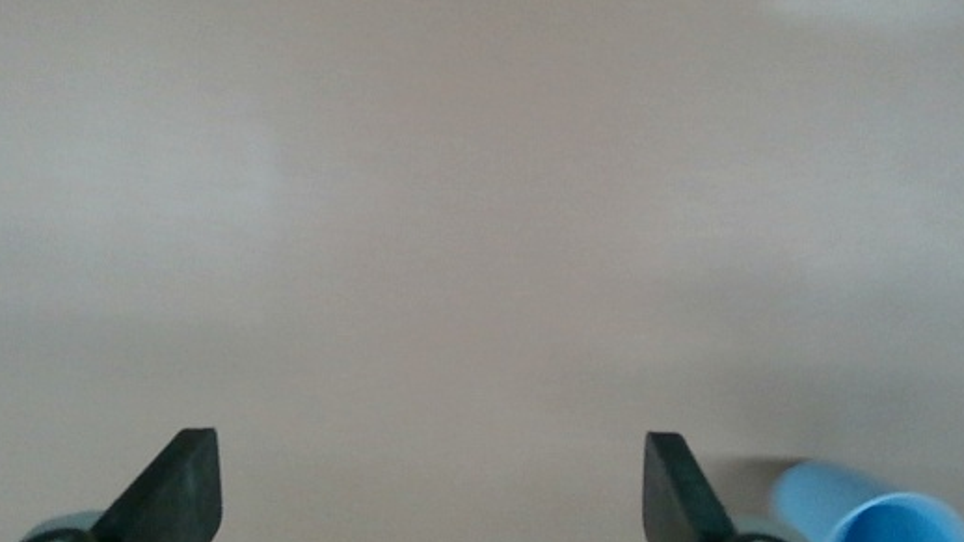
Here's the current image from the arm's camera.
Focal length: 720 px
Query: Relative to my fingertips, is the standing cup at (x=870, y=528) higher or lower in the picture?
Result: In the picture, the standing cup at (x=870, y=528) appears lower than the fingertips.
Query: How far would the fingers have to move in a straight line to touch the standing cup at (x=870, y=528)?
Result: Right now, the standing cup at (x=870, y=528) is 40.8 centimeters from the gripper tips.
